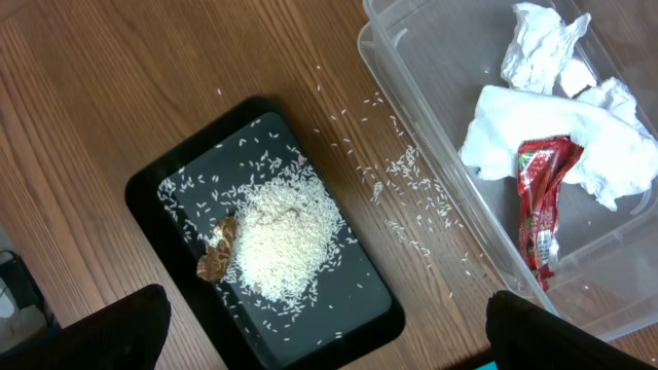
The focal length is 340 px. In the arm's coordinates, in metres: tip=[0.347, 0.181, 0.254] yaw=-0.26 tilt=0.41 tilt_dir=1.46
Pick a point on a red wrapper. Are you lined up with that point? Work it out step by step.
Red wrapper: pixel (549, 155)
Where the gripper would land: (346, 205)
Gap right in the image ≈ 0.182 m
Gap up in the image ≈ 0.051 m
Image right, in the arm's axes = (cos(yaw), sin(yaw)) = (cos(-0.26), sin(-0.26)) = (0.966, -0.257)
Image up, in the arm's axes = (-sin(yaw), cos(yaw)) = (0.257, 0.966)
Move = gap right × image right + gap up × image up = 0.182 × (0.966, -0.257) + 0.051 × (0.257, 0.966) = (0.189, 0.002) m
Target = tip + move = (0.347, 0.181) + (0.189, 0.002) = (0.536, 0.183) m
Length of the move = √(0.189² + 0.002²) = 0.189 m
Lined up (within 0.02 m)? 0.189 ≥ 0.02, so no
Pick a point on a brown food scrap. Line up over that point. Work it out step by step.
Brown food scrap: pixel (216, 260)
Where the gripper would land: (346, 205)
Gap right in the image ≈ -0.134 m
Gap up in the image ≈ -0.059 m
Image right, in the arm's axes = (cos(yaw), sin(yaw)) = (cos(-0.26), sin(-0.26)) = (0.966, -0.257)
Image up, in the arm's axes = (-sin(yaw), cos(yaw)) = (0.257, 0.966)
Move = gap right × image right + gap up × image up = -0.134 × (0.966, -0.257) + (-0.059) × (0.257, 0.966) = (-0.145, -0.023) m
Target = tip + move = (0.347, 0.181) + (-0.145, -0.023) = (0.202, 0.158) m
Length of the move = √((-0.145)² + (-0.023)²) = 0.147 m
Already lined up (within 0.02 m)? 0.147 ≥ 0.02, so no
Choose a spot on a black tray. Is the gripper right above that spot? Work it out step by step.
Black tray: pixel (364, 315)
Where the gripper would land: (346, 205)
Gap right in the image ≈ 0.021 m
Gap up in the image ≈ -0.120 m
Image right, in the arm's axes = (cos(yaw), sin(yaw)) = (cos(-0.26), sin(-0.26)) = (0.966, -0.257)
Image up, in the arm's axes = (-sin(yaw), cos(yaw)) = (0.257, 0.966)
Move = gap right × image right + gap up × image up = 0.021 × (0.966, -0.257) + (-0.120) × (0.257, 0.966) = (-0.011, -0.121) m
Target = tip + move = (0.347, 0.181) + (-0.011, -0.121) = (0.336, 0.060) m
Length of the move = √((-0.011)² + (-0.121)²) = 0.121 m
Lined up (within 0.02 m)? 0.121 ≥ 0.02, so no
